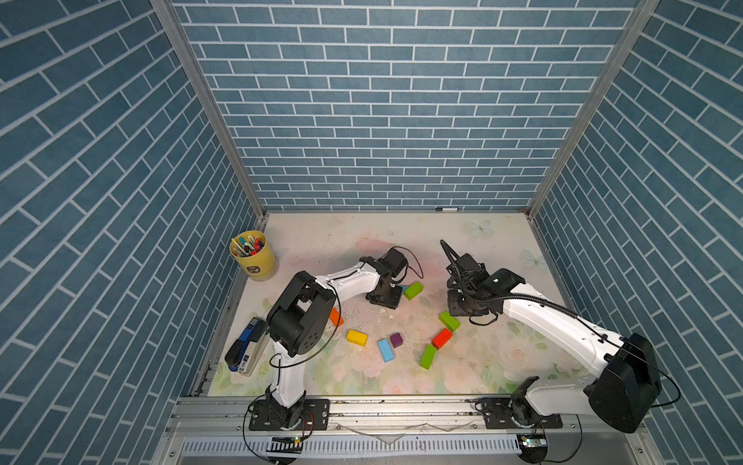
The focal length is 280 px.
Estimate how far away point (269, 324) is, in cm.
53.2
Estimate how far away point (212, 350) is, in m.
0.911
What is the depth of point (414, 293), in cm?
95.7
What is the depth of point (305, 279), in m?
0.536
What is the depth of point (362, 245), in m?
1.122
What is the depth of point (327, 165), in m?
1.098
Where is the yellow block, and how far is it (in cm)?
(359, 338), 87.1 cm
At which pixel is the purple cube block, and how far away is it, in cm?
(397, 340), 86.3 cm
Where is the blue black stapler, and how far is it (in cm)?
(243, 355), 81.3 cm
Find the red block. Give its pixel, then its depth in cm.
(439, 341), 85.7 cm
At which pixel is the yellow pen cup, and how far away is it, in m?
(250, 248), 0.977 m
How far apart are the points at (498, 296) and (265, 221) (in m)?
1.014
